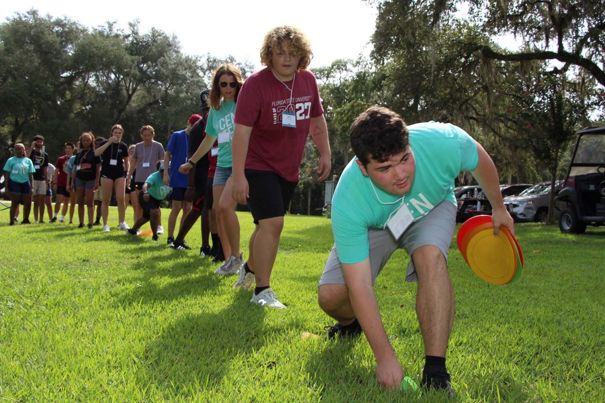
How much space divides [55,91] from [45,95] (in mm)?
1862

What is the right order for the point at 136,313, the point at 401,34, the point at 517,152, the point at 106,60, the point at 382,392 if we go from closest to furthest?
1. the point at 382,392
2. the point at 136,313
3. the point at 401,34
4. the point at 517,152
5. the point at 106,60

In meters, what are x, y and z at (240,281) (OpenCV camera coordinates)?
(-0.58, 0.76, 4.89)

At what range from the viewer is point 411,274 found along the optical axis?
297 cm

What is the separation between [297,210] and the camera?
66.2 metres

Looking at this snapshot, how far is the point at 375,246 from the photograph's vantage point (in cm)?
310

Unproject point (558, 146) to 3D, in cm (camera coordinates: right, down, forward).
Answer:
(987, -213, 2008)

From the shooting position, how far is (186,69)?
44312mm

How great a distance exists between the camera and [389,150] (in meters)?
2.43

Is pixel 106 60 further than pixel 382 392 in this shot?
Yes

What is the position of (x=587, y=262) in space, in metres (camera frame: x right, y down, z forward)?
(4.22, 0.90, 7.71)

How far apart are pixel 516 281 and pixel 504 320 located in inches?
81.6

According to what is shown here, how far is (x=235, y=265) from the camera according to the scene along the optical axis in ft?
18.4

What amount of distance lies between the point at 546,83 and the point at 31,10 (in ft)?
123

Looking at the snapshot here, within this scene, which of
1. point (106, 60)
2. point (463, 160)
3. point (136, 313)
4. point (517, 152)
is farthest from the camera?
point (106, 60)

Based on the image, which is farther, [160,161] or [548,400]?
[160,161]

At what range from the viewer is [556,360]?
299cm

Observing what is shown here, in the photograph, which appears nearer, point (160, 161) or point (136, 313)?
point (136, 313)

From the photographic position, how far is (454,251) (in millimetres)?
9141

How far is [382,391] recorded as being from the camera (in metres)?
2.41

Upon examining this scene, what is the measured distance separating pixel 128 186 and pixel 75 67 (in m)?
32.8

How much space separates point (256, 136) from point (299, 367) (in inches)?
86.9

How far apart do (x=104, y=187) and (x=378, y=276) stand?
270 inches
